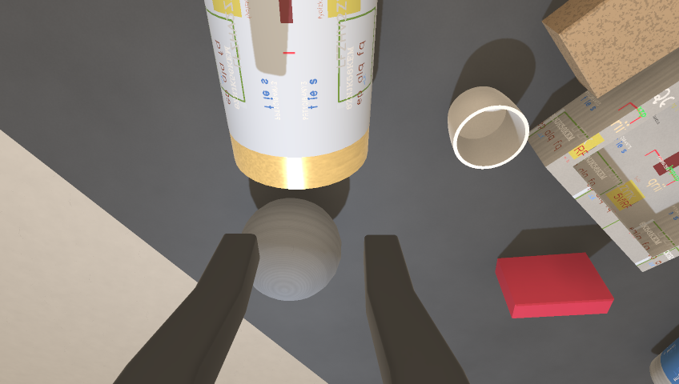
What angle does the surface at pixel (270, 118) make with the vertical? 78 degrees
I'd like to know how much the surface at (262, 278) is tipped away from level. 24 degrees
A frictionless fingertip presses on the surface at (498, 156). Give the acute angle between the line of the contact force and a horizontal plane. 1 degree
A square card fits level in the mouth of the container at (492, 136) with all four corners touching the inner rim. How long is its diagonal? 3 cm
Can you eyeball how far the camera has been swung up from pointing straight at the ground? 39 degrees
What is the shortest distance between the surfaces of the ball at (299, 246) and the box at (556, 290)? 11 cm
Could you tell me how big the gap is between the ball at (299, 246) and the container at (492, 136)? 7 cm
